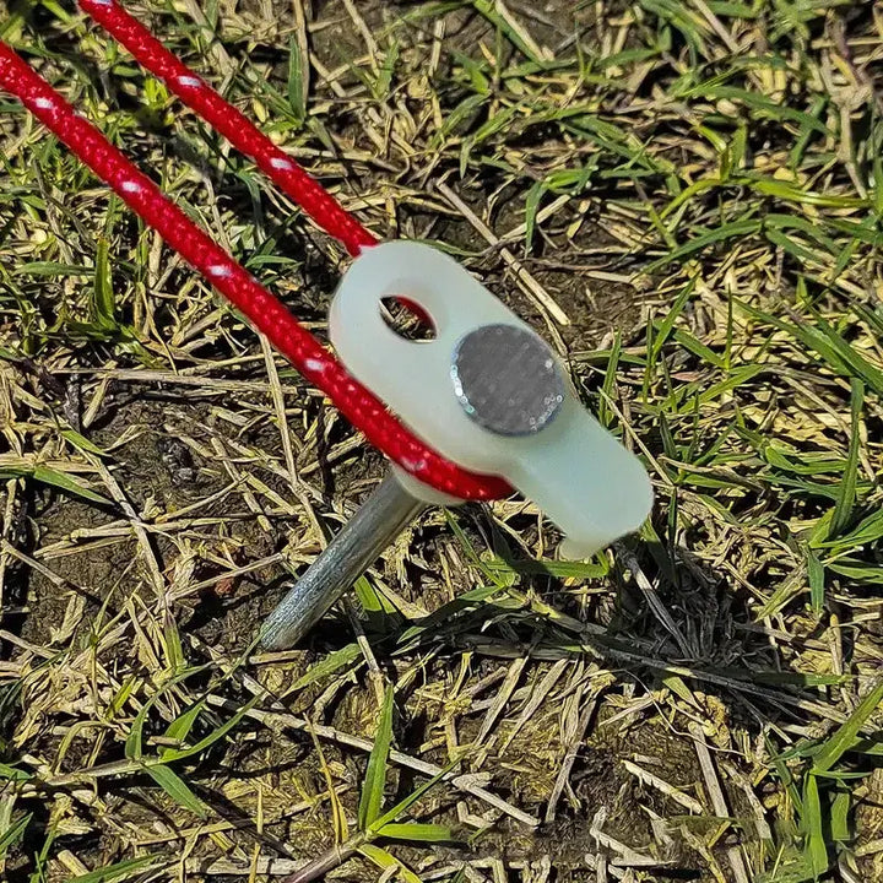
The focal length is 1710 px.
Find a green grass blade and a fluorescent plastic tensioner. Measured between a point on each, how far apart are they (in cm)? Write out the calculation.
Green grass blade: at (851, 466), depth ≈ 38.5 cm
Fluorescent plastic tensioner: at (465, 421), depth ≈ 28.3 cm
Difference in the image plane ≈ 8.9 cm
Depth difference = 38.5 - 28.3 = 10.2 cm
Straight-line distance = √(difference in the image plane² + depth difference²) = √(8.9² + 10.2²) = 13.5 cm
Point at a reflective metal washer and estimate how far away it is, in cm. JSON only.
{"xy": [507, 379], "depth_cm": 28.4}
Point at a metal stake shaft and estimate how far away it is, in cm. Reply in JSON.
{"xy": [341, 563], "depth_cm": 34.3}
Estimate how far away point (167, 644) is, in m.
0.373
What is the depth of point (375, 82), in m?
0.475
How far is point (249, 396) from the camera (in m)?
0.416
